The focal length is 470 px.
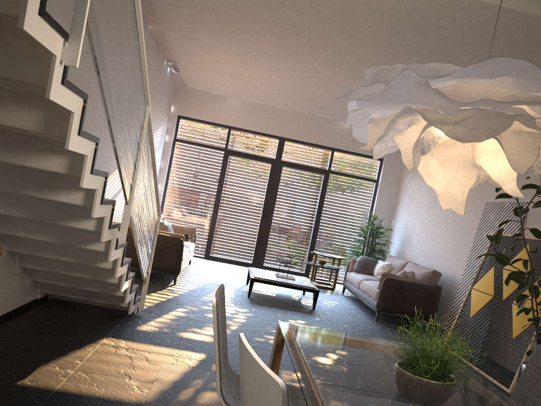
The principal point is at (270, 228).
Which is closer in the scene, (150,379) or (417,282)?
(150,379)

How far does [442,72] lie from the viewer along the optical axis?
1.48 meters

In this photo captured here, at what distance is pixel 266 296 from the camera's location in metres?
7.20

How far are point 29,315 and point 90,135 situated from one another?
96.6 inches

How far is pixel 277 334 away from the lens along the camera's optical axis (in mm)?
2606

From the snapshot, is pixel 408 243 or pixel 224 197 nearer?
pixel 408 243

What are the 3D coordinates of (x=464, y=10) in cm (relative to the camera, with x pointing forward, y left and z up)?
(421, -175, 196)

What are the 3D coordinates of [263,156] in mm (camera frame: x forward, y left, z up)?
(10174, 155, 1577)

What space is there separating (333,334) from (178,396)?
118 centimetres

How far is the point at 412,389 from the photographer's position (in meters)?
1.76

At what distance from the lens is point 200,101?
32.3 ft

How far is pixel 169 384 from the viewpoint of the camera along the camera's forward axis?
3238 millimetres

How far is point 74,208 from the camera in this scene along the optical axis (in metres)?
3.08

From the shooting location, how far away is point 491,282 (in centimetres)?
571

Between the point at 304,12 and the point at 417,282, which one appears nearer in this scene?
the point at 304,12

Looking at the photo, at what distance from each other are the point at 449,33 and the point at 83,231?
3969 mm

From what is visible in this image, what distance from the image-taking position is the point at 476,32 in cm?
459

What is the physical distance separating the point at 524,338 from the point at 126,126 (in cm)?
478

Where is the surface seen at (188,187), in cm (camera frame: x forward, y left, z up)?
(1010, 176, 89)

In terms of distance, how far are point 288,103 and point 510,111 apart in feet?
25.9

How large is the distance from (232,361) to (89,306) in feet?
5.79

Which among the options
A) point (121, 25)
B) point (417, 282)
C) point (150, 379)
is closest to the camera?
point (121, 25)

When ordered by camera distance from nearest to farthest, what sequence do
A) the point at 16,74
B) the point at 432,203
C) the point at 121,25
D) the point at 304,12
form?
the point at 16,74, the point at 121,25, the point at 304,12, the point at 432,203
